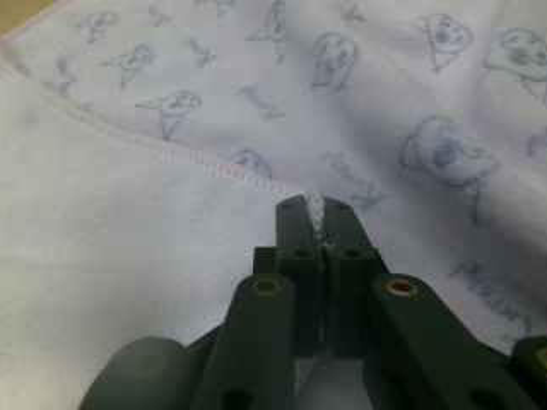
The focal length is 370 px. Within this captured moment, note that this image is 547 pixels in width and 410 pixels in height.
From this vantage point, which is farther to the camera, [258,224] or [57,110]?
[57,110]

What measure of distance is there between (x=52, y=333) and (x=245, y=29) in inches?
6.14

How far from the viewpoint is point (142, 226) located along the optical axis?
0.14 metres

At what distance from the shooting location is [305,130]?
15.0 cm

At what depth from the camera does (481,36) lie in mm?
151

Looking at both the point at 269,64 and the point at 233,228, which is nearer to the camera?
the point at 233,228

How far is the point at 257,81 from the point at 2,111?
0.447 feet

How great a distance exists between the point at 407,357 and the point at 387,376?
0.02 metres

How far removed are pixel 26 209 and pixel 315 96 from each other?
134 mm

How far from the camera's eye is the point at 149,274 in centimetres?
12.5

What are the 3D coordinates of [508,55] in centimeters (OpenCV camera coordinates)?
(8.8, -5.6, 13.6)

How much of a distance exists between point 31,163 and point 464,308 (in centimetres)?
18.8

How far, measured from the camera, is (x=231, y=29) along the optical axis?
0.19m

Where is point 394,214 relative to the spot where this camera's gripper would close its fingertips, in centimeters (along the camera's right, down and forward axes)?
(2.9, -0.5, 0.9)

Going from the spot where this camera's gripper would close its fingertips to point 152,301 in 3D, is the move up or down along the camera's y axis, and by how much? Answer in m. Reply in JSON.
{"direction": "down", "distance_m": 0.022}

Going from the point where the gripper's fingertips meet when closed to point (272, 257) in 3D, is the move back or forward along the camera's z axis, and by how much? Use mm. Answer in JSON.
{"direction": "back", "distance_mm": 24}

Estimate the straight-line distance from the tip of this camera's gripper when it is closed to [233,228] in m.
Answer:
0.03

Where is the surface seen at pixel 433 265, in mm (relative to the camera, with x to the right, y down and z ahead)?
(48, 18, 111)

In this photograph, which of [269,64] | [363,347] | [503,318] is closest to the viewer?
[363,347]

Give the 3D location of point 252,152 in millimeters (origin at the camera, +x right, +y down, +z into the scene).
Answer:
(-9, -22, 154)

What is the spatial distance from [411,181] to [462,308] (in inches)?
1.59

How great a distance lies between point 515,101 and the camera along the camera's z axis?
12.7cm

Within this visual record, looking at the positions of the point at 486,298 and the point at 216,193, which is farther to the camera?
the point at 216,193

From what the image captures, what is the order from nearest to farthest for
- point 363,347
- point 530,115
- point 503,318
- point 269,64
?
point 363,347 < point 503,318 < point 530,115 < point 269,64

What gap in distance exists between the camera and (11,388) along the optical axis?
0.363 ft

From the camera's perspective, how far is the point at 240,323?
6.0 cm

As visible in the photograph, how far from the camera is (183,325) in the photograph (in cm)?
11.3
